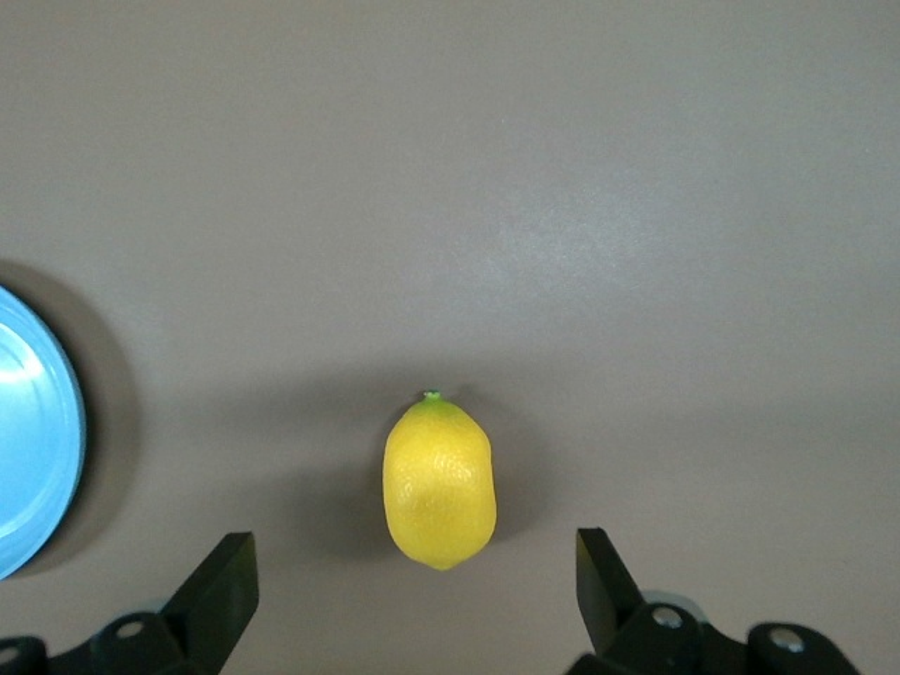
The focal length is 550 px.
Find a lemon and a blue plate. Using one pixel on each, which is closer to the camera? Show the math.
Lemon: pixel (439, 474), depth ≈ 26.4 cm
Blue plate: pixel (42, 407), depth ≈ 31.8 cm
Depths: 26.4 < 31.8
Closer to the camera: lemon
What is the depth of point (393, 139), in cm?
31.2
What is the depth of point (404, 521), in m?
0.267
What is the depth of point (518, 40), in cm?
30.6
